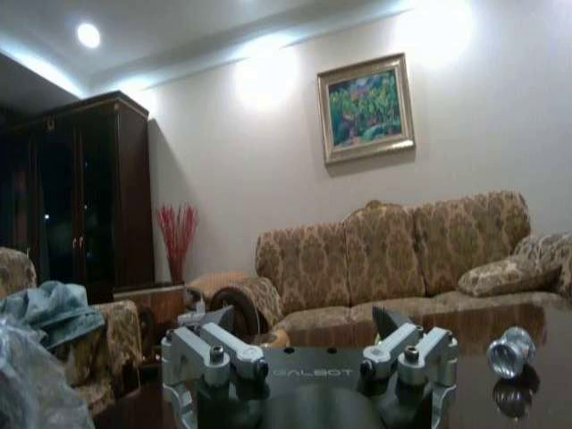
<question>Along the viewing direction, how far away is the spot at (160, 44)?</question>
<answer>Somewhere near 2.86 m.</answer>
<question>distance camera the spot at (191, 272)</question>
<answer>2.73 m or so.</answer>
<question>Find the real distance, not the image one, between the spot at (33, 142) and the spot at (243, 124).</question>
<answer>Straight line: 2.00 m.</answer>
<question>I'd like the distance from the camera to the spot at (344, 332).</question>
<answer>Looks like 1.06 m.</answer>
<question>Let me know the depth of the spot at (532, 136).</question>
<answer>Roughly 2.27 m from the viewpoint.</answer>
